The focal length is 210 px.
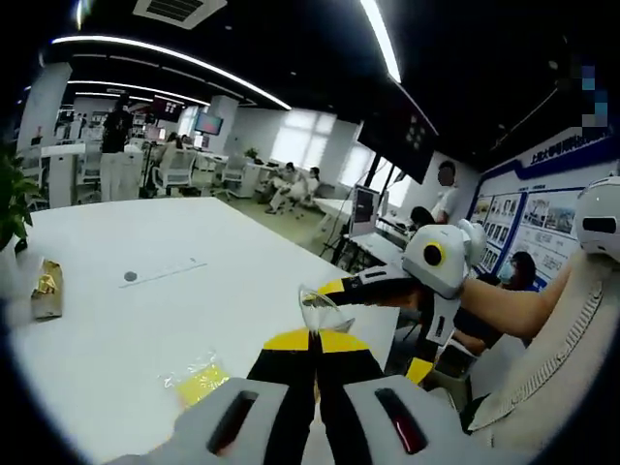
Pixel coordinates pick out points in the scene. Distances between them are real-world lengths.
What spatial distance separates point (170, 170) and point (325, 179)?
376.6 cm

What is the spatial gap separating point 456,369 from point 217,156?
4513mm

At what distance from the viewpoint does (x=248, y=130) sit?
5.822 meters

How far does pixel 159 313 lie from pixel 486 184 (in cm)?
466.1

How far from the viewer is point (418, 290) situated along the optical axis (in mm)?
216

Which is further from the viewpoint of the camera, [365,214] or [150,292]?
[365,214]

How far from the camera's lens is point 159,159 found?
219.7cm

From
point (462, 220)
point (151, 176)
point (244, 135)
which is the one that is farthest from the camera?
point (244, 135)

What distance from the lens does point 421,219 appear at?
1710 mm

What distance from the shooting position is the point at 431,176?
406.2cm

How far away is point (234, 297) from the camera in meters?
0.480

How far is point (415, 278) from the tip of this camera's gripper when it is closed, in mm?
147

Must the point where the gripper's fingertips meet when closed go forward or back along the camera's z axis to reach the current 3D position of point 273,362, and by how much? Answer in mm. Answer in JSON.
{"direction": "back", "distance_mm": 54}

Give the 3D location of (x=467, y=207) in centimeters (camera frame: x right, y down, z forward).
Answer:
(345.8, -55.6, 366.2)

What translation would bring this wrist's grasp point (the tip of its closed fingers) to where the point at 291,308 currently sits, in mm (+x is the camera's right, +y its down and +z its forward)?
(-59, 153, 398)

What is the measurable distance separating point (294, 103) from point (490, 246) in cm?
576.0

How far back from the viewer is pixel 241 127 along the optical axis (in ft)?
19.334

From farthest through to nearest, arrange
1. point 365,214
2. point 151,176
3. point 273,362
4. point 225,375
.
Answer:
point 151,176, point 365,214, point 225,375, point 273,362

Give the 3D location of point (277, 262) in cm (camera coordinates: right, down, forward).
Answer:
(-13.2, 10.7, 73.0)

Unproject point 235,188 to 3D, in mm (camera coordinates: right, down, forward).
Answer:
(-1656, -934, 4072)

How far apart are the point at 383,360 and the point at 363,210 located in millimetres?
726

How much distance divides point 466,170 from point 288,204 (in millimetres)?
4221

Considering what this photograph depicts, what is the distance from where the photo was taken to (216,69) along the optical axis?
9.443 feet

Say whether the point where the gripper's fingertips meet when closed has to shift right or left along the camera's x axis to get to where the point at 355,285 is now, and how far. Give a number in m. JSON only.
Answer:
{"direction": "right", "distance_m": 0.048}

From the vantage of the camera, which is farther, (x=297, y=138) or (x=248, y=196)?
(x=297, y=138)

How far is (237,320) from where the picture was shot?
0.414m
